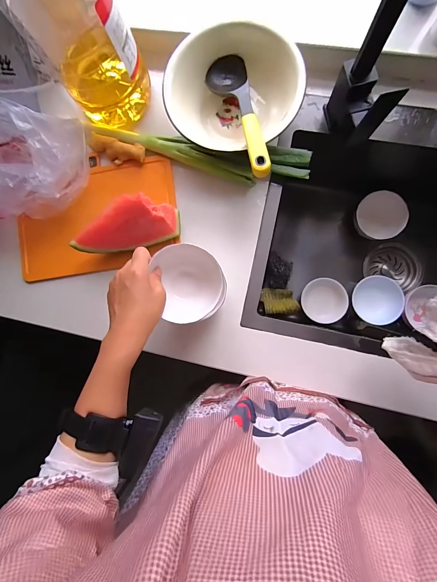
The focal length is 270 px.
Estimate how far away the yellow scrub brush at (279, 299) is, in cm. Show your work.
Opposite edges: (260, 301), (297, 301)
Actual size across the view ≈ 9.4 cm
Size in pixels = 297 − 260 = 37 px
Distance = focal length × actual size ÷ size in pixels = 270 × 9.4 ÷ 37 = 68.6 cm
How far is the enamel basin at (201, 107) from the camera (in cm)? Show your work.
Opposite edges: (162, 83), (307, 83)
Actual size across the view ≈ 25.9 cm
Size in pixels = 307 − 162 = 145 px
Distance = focal length × actual size ÷ size in pixels = 270 × 25.9 ÷ 145 = 48.2 cm
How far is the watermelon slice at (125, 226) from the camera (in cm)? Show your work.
Opposite edges: (70, 243), (179, 229)
Actual size across the view ≈ 19.0 cm
Size in pixels = √((179 − 70)² + (243 − 229)²) = 110 px
Distance = focal length × actual size ÷ size in pixels = 270 × 19.0 ÷ 110 = 46.6 cm
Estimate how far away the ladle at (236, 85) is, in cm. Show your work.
Opposite edges: (226, 55), (259, 178)
Actual size across the view ≈ 21.5 cm
Size in pixels = √((259 − 226)² + (178 − 55)²) = 127 px
Distance = focal length × actual size ÷ size in pixels = 270 × 21.5 ÷ 127 = 45.7 cm
